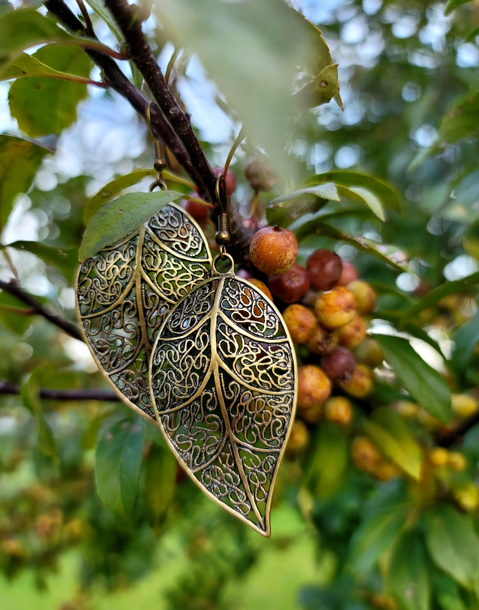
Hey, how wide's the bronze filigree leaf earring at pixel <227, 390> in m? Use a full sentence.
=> To grasp the bronze filigree leaf earring at pixel <227, 390>, the gripper must open about 0.029 meters.
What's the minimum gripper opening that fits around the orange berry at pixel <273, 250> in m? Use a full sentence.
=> The width across the orange berry at pixel <273, 250> works out to 0.010 meters.
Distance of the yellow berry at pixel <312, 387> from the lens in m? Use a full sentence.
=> The photo places the yellow berry at pixel <312, 387> at a depth of 0.152 meters.
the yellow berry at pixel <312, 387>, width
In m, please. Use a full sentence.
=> The breadth of the yellow berry at pixel <312, 387> is about 0.011 meters.
